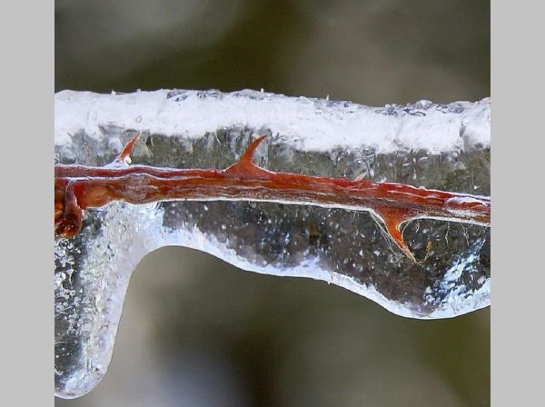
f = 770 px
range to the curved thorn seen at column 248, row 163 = 0.110 meters
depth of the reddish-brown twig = 0.111 meters
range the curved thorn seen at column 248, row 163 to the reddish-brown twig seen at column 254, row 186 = 0.003 meters
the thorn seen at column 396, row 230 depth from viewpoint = 0.111 meters
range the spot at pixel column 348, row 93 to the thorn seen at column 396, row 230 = 0.024 meters
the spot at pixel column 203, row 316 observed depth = 0.130 meters
